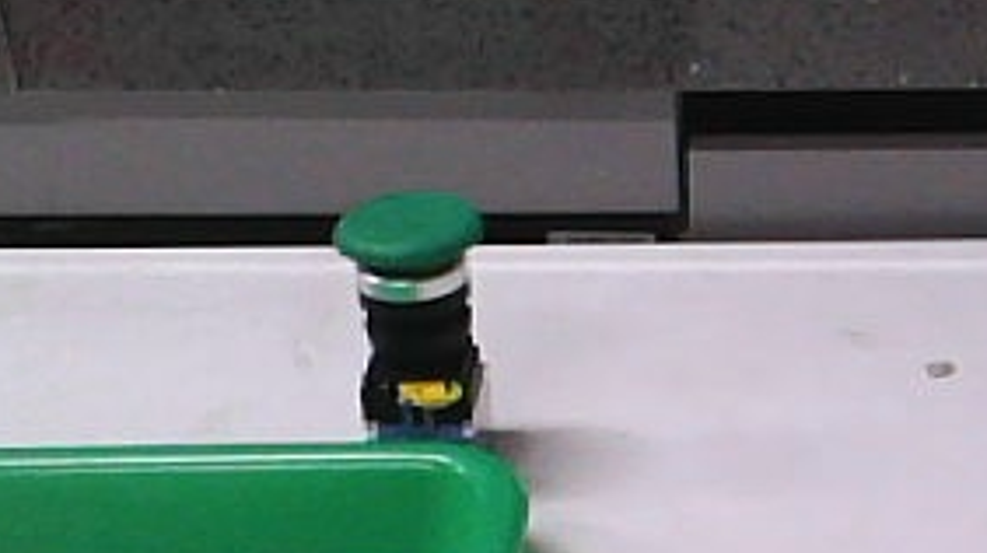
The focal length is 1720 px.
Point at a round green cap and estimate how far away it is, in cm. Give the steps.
Location: (414, 232)
Edges: (337, 234), (481, 234)
Size in pixels = 481 - 337 = 144 px
Actual size ≈ 3.6 cm
Distance from the camera = focal length × actual size / size in pixels = 1720 × 3.6 / 144 = 43.0 cm
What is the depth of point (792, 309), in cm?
56.1
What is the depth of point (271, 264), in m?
0.601
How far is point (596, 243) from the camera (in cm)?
61.9
